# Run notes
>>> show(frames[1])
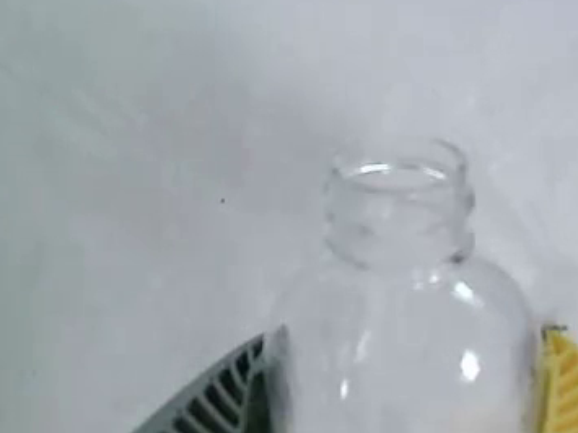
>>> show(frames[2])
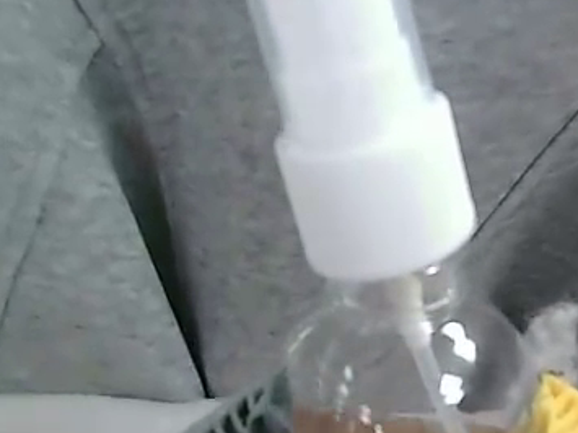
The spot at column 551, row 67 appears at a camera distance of 18.9 cm.
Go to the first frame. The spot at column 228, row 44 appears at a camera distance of 22.3 cm.
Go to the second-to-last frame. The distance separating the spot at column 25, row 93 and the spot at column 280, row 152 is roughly 7.4 cm.
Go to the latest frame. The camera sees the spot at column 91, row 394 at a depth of 26.0 cm.
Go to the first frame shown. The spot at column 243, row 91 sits 21.9 cm from the camera.
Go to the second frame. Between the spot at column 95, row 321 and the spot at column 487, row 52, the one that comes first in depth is the spot at column 487, row 52.
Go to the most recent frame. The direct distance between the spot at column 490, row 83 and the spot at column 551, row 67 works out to 1.6 cm.
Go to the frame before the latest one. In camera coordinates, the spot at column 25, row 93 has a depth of 22.1 cm.
